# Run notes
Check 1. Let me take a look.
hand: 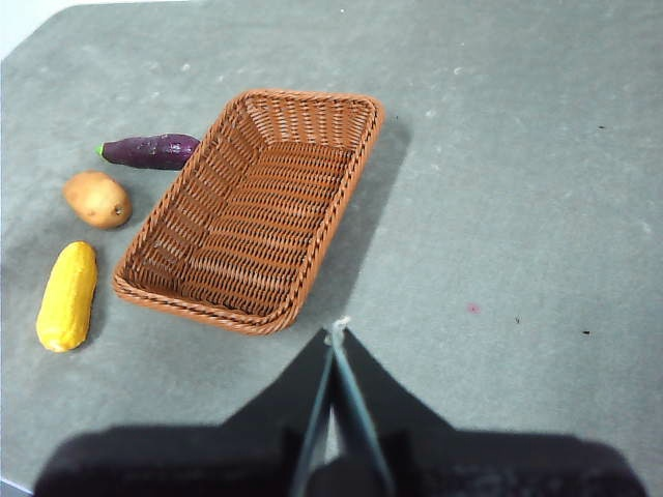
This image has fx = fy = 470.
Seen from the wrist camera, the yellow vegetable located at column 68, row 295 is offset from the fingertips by 27.1 cm left.
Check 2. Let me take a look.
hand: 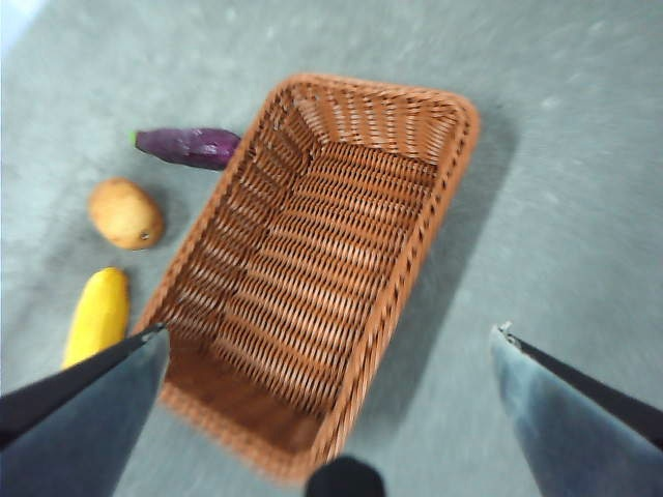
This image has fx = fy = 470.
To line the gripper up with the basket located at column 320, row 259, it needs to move 1.5 cm left.
